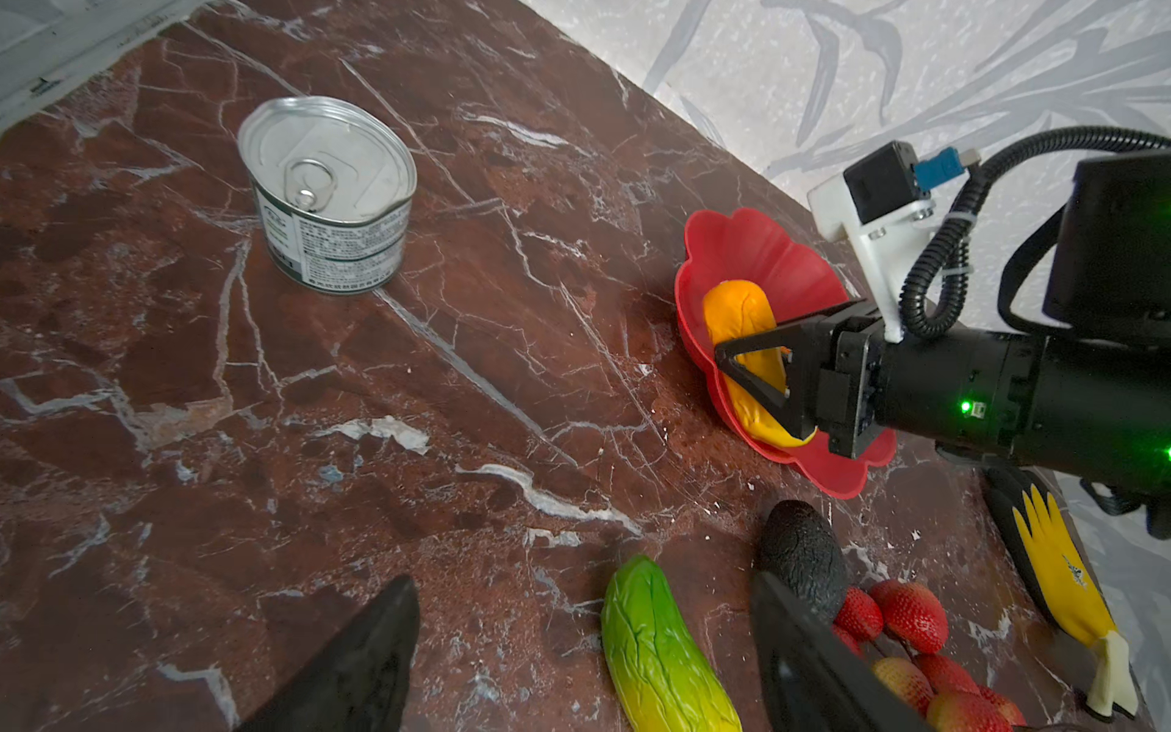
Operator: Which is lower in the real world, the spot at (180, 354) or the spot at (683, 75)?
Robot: the spot at (180, 354)
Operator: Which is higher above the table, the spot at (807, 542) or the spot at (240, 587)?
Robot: the spot at (807, 542)
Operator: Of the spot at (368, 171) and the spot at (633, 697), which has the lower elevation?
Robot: the spot at (633, 697)
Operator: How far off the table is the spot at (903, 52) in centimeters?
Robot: 16.7 cm
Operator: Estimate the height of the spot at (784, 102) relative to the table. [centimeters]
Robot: 6.6 cm
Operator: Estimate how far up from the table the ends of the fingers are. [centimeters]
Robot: 14.8 cm
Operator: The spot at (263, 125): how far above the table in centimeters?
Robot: 6.3 cm
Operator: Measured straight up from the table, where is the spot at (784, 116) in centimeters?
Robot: 5.5 cm
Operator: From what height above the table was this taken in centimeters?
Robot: 24.4 cm
